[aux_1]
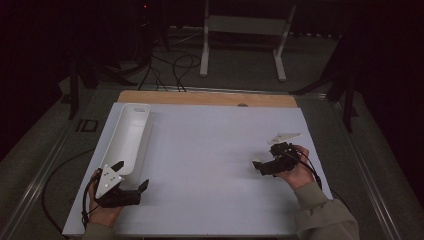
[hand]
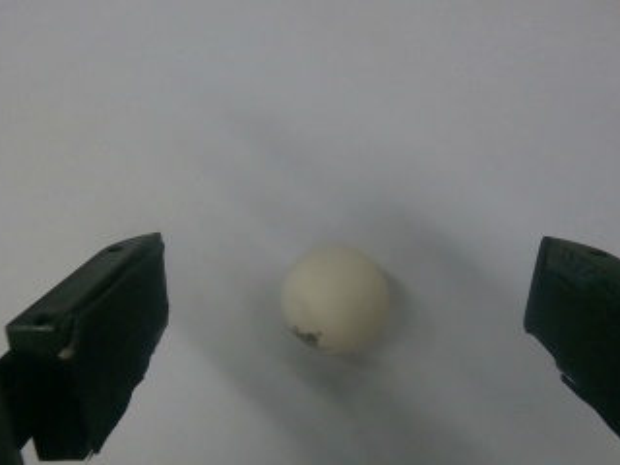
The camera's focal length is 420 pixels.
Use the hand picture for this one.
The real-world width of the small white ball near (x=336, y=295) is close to 3.9 cm.
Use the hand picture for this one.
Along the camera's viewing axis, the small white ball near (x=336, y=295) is 14.2 cm out.
